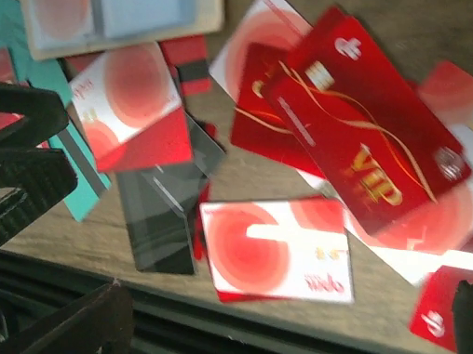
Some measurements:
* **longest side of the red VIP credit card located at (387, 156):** 9.1 cm
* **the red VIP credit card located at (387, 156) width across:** 5.3 cm
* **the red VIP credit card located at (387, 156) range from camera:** 16.0 cm
